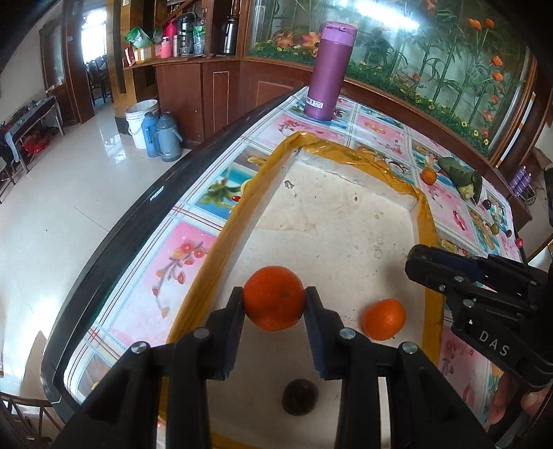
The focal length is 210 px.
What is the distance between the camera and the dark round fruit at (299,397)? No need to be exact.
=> Roughly 11 centimeters from the viewpoint.
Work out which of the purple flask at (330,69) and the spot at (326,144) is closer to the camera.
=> The spot at (326,144) is closer.
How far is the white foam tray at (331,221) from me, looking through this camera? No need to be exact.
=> It's roughly 22 centimeters from the lens.
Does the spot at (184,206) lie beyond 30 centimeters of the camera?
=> No
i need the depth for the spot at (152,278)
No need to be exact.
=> Roughly 16 centimeters.
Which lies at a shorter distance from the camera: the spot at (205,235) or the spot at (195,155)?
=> I'd say the spot at (205,235).
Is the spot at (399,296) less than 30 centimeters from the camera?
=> Yes
